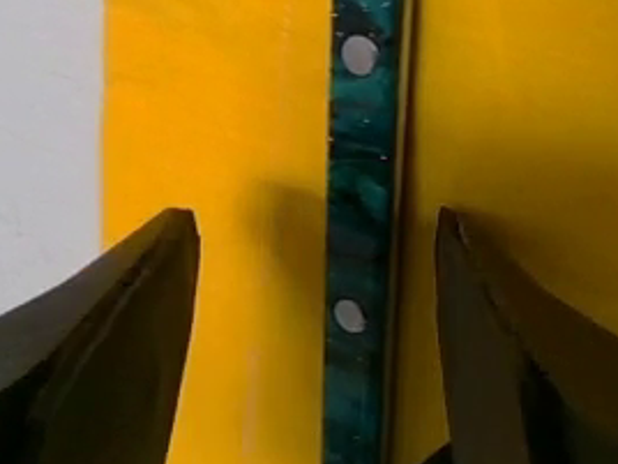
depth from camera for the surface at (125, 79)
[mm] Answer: The camera is separated from the surface at (125, 79) by 181 mm.
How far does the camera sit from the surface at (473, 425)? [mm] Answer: From where the picture was taken, the surface at (473, 425) is about 109 mm away.
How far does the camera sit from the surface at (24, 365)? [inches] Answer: The surface at (24, 365) appears at a camera distance of 3.4 in.
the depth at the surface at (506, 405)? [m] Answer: In camera coordinates, the surface at (506, 405) has a depth of 0.088 m.
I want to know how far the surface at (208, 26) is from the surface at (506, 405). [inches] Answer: distance from the surface at (208, 26) to the surface at (506, 405) is roughly 4.0 in
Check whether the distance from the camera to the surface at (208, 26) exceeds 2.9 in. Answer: Yes.
